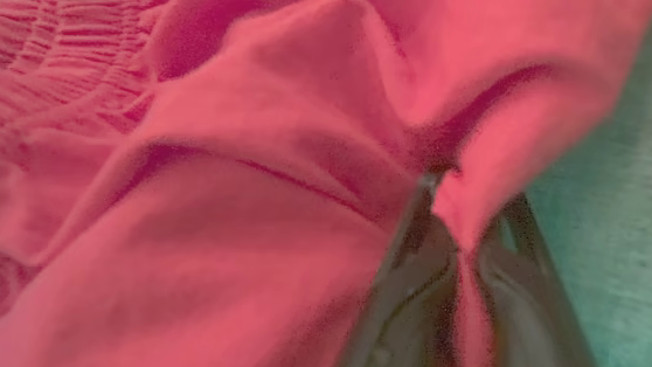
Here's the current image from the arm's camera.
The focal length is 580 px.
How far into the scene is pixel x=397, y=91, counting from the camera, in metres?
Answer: around 0.096 m
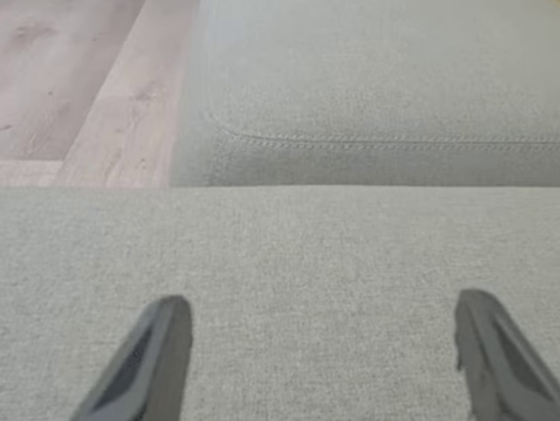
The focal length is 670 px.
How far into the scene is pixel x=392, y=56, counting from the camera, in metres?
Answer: around 0.679 m
